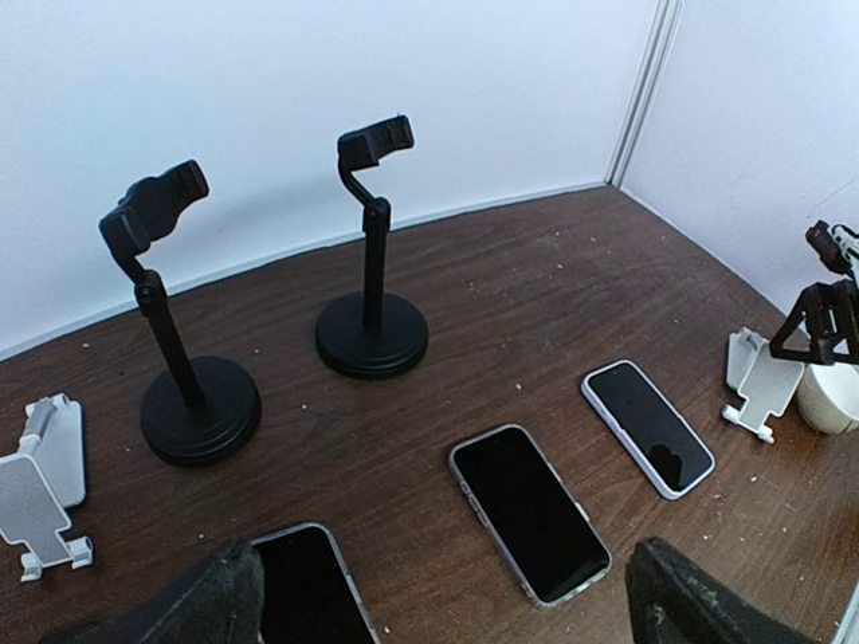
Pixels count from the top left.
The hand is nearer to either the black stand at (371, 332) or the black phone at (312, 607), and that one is the black phone.
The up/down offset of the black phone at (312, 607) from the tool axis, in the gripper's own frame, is 7.2 inches down.
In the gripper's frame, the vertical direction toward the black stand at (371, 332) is down.
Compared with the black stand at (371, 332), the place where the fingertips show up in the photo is lower.
